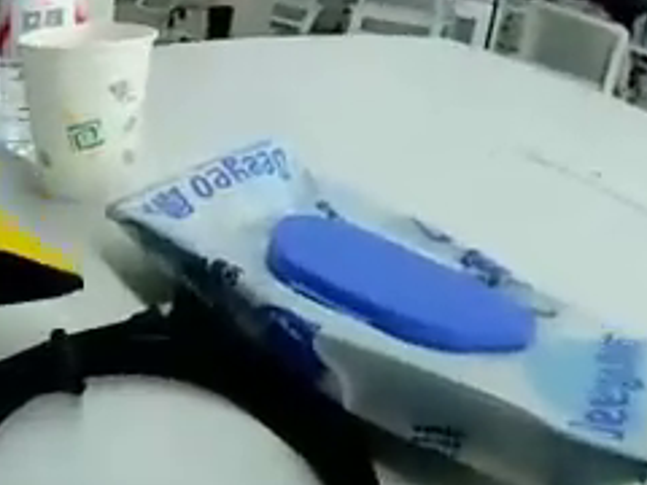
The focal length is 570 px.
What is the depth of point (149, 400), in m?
0.18
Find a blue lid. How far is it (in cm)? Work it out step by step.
Location: (343, 265)
Edges: (271, 234), (525, 347)
Size in pixels = sqrt((525 - 271)**2 + (347 - 234)**2) = 278 px
Physical size ~ 10.9 cm
Depth = focal length * physical size / size in pixels = 570 * 10.9 / 278 = 22.3 cm
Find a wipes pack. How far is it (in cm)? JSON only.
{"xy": [392, 313], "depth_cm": 19.3}
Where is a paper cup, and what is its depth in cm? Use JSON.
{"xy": [84, 76], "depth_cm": 23.8}
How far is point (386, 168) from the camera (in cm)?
36.7
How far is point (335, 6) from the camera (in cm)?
309.1
